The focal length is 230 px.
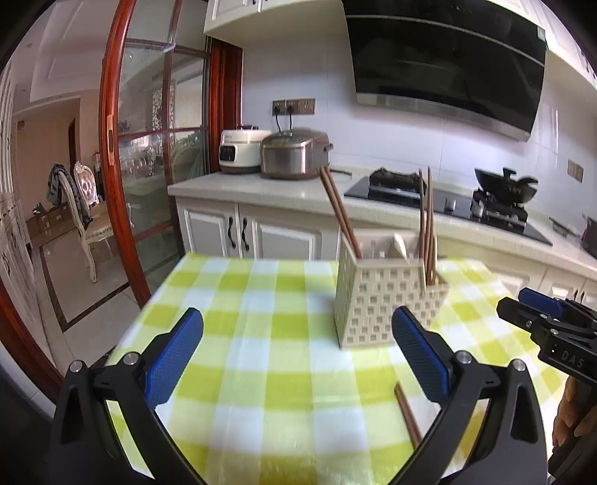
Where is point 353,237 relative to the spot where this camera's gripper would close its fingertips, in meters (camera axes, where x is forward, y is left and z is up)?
(0.155, -0.070, 0.045)

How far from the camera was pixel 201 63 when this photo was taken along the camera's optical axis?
3.179 ft

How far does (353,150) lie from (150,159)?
1.03 meters

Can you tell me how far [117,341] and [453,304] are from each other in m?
1.68

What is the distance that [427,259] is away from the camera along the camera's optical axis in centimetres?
29.7

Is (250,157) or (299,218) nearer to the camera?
(299,218)

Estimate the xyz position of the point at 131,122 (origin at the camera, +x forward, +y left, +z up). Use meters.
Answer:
(0.738, 0.762, 0.567)

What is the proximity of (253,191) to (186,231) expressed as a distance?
467 mm

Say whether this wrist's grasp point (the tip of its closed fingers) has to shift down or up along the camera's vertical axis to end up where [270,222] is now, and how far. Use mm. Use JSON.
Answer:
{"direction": "up", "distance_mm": 112}

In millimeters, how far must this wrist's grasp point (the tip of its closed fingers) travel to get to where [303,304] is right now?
265

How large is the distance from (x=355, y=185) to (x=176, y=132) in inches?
38.63

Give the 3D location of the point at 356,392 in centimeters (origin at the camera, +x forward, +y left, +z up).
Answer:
(23.4, -7.1, -18.0)

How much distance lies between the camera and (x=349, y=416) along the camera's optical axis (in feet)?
0.67

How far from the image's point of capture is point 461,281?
43.5 cm

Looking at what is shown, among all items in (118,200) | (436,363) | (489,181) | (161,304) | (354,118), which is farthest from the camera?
(354,118)

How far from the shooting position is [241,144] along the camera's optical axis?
0.98 meters

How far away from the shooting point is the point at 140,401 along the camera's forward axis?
0.04 m

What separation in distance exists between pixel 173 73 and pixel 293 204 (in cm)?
103.7

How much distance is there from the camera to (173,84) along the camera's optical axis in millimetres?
872

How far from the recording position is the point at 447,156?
89.5cm

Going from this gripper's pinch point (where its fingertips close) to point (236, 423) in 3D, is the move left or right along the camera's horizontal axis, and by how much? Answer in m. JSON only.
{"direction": "left", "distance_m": 0.068}

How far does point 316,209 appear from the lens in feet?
2.16

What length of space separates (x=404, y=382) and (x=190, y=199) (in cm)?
96.3

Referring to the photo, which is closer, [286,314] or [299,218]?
[286,314]

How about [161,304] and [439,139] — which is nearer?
[161,304]

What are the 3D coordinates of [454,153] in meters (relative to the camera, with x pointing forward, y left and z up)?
(0.871, -0.769, 0.450)

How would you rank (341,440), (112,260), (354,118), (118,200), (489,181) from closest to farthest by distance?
(341,440) < (489,181) < (118,200) < (354,118) < (112,260)
